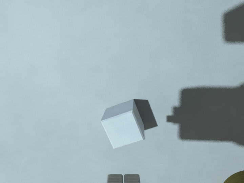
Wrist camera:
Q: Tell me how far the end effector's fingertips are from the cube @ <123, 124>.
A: The fingertips are 6.4 cm from the cube @ <123, 124>.
